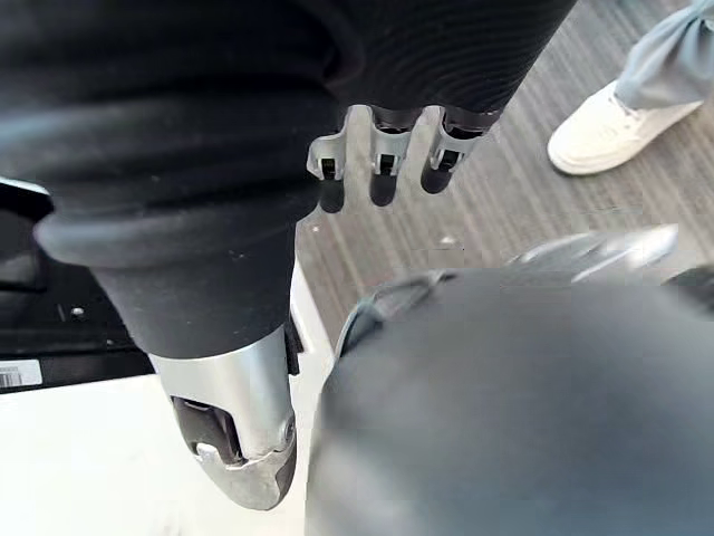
(1) Distance from the surface at (522,137) to the surface at (119,120) in cm? No need to be exact. Return JSON.
Solution: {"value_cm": 74}
(2) Distance from the surface at (610,459) to the surface at (605,325) in cm? No need to be exact. Return JSON.
Solution: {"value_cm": 4}
(3) Distance from the surface at (667,295) to the surface at (639,189) in cm? No need to be exact. Return JSON.
Solution: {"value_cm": 62}
(4) What distance separates the surface at (522,137) from the camera in cm? No need to be exact. Return JSON.
Solution: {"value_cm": 64}
(5) Could you estimate how far the surface at (619,193) is from the camera in cm? No need to be exact. Return JSON.
Solution: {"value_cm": 58}
(6) I need to know which of the surface at (610,459) and the surface at (119,120) is farther from the camera. Return JSON.
Solution: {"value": "surface at (610,459)"}
(7) Is the surface at (605,325) more than 5.1 centimeters from where the picture was taken? Return JSON.
Solution: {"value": true}
(8) Of the surface at (639,189) and the surface at (667,295), which lies nearer to the camera? Return JSON.
Solution: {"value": "surface at (667,295)"}
